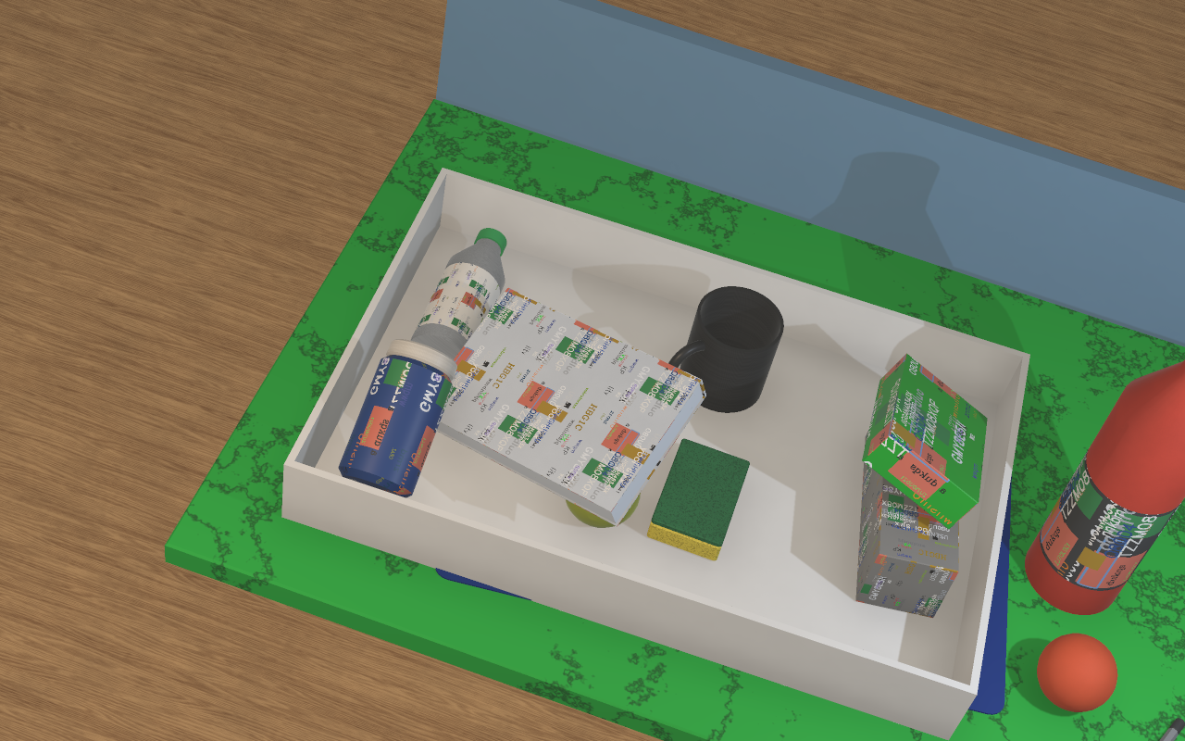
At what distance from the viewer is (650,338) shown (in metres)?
1.719

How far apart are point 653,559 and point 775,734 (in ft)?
0.627

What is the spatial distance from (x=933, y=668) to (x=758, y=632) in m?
0.181

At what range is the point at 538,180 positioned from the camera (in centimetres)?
184.6

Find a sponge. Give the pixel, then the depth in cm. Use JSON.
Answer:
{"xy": [698, 499], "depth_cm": 156.1}

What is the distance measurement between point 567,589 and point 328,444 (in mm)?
266

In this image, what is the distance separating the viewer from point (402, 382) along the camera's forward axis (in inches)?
58.54

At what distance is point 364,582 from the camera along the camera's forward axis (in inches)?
58.52

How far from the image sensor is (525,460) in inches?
59.09

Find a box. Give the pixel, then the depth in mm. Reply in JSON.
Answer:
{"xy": [927, 442], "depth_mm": 1507}

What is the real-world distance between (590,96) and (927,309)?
42.8 centimetres

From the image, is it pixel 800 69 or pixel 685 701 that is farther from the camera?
pixel 800 69

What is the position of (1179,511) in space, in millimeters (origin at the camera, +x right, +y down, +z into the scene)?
(565, 136, 1684)

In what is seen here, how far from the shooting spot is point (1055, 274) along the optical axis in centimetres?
187.6

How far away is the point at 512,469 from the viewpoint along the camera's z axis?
1532 mm

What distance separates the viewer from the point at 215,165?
9.324 ft

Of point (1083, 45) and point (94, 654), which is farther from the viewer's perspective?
point (1083, 45)

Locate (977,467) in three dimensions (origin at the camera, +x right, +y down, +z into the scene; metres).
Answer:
(0.337, 0.085, 1.533)

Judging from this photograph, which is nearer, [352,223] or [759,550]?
[759,550]
